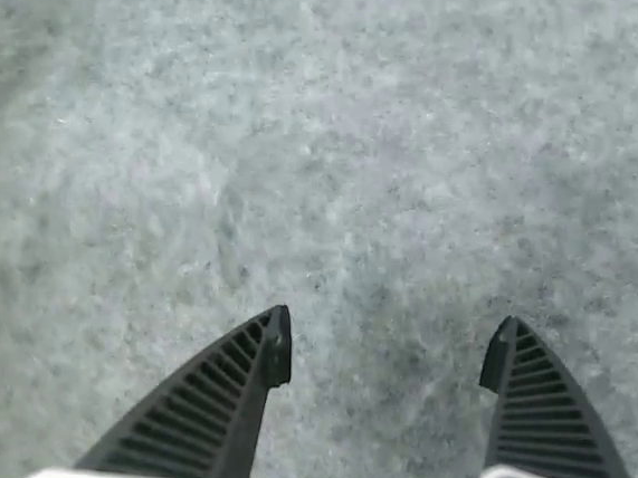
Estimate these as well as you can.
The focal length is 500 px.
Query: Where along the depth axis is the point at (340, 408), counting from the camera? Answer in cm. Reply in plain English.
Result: Roughly 16.6 centimeters from the viewpoint.
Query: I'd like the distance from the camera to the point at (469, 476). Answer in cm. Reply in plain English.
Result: 15.4 centimeters, roughly.
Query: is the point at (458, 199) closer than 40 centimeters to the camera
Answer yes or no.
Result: yes
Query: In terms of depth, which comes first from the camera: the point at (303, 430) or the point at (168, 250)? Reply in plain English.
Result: It's the point at (303, 430).
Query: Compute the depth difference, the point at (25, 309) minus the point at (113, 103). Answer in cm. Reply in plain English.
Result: Close to -3.2 centimeters.
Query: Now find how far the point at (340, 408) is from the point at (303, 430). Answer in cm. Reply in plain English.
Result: Roughly 1.4 centimeters.
